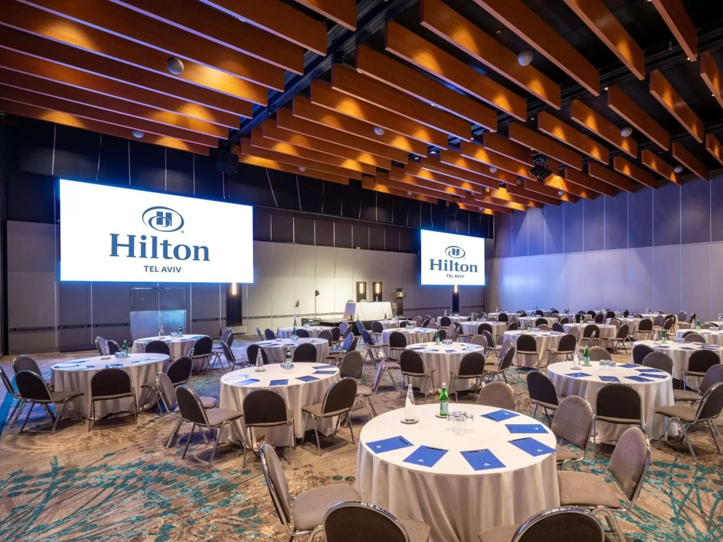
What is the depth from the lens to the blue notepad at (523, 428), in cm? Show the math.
Edges: (507, 428), (545, 428)
Real size across the line of sight ≈ 28.2 cm
Size in pixels = 545 - 507 = 38 px
Focal length ≈ 430 px
Distance = focal length · real size / size in pixels = 430 · 28.2 / 38 = 319.1 cm
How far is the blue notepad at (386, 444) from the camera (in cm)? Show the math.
Edges: (370, 449), (408, 440)
Real size across the line of sight ≈ 25.9 cm
Size in pixels = √((408 - 370)² + (449 - 440)²) = 39 px
Distance = focal length · real size / size in pixels = 430 · 25.9 / 39 = 285.6 cm
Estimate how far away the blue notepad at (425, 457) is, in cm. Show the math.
Edges: (403, 460), (447, 451)
Real size across the line of sight ≈ 27.9 cm
Size in pixels = √((447 - 403)² + (460 - 451)²) = 45 px
Distance = focal length · real size / size in pixels = 430 · 27.9 / 45 = 266.6 cm
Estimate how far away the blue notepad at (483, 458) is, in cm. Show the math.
Edges: (461, 451), (504, 466)
Real size across the line of sight ≈ 27.7 cm
Size in pixels = √((504 - 461)² + (466 - 451)²) = 46 px
Distance = focal length · real size / size in pixels = 430 · 27.7 / 46 = 258.9 cm
